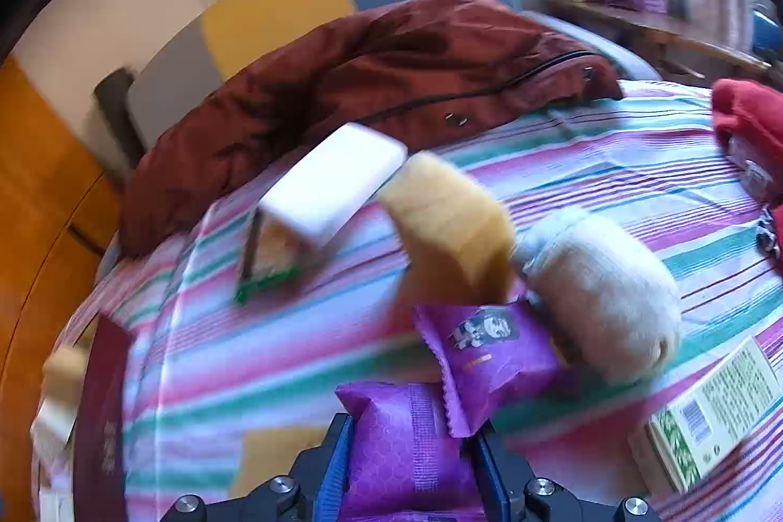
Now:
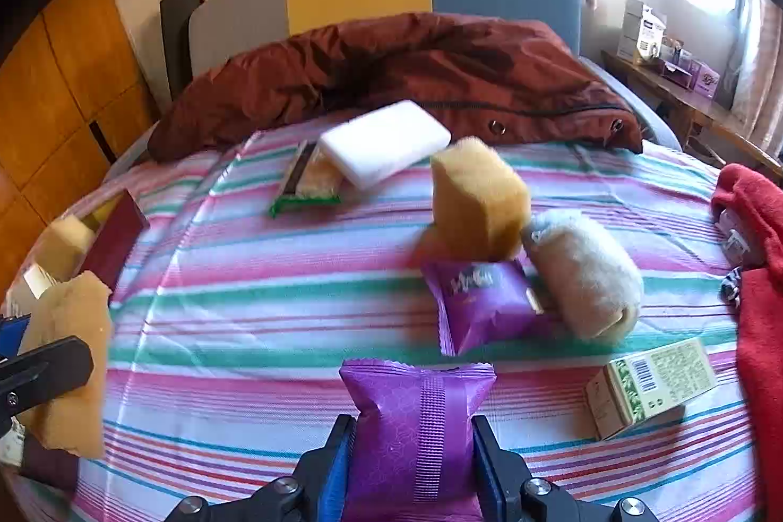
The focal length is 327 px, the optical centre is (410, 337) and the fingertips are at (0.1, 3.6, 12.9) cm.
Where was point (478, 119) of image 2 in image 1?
[431, 117]
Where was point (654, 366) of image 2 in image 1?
[707, 404]
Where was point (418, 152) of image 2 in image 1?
[372, 181]
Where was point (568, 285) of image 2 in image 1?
[586, 325]
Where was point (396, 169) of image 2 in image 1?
[354, 210]
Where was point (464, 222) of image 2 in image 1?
[437, 269]
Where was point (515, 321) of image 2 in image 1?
[539, 377]
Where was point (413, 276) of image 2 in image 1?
[400, 346]
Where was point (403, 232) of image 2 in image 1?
[378, 289]
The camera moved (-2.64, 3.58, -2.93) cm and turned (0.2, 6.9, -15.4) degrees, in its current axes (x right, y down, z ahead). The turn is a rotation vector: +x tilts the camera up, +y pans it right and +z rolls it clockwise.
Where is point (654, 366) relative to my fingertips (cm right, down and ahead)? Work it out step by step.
Same point in image 1: (707, 404)
Lens distortion: too large to triangulate
Depth by eye: about 11.8 cm
Right of the camera: about 11.1 cm
Down from the camera: about 1.3 cm
From the fingertips = (right, down, depth) - fingertips = (11.1, 1.3, 11.8) - (0.1, 3.6, 12.9) = (11.0, -2.3, -1.1) cm
Between the fingers? no
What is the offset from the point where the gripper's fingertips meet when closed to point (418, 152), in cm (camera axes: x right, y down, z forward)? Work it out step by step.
Same point in image 1: (372, 181)
Lens distortion: significant, but it mostly cancels in the depth
With the camera's turn undone = (372, 181) rotated by (-0.2, -6.9, 15.4) degrees = (376, 170)
Shift in x = 376 - 418 = -42 px
Pixels from centre = 376 - 410 = -34 px
Depth = (focal length * move right - pixels from centre * move ahead) / shift = (327 * (-2.64) - (-34) * (-2.93)) / (-42) = (-863.28 - 99.62) / (-42) = -962.9 / (-42) = 22.9 cm
Right of the camera: about 0.6 cm
Down from the camera: about -14.7 cm
From the fingertips = (right, down, depth) - fingertips = (0.6, -14.7, 22.9) - (0.1, 3.6, 12.9) = (0.5, -18.3, 10.0) cm
Between the fingers? no
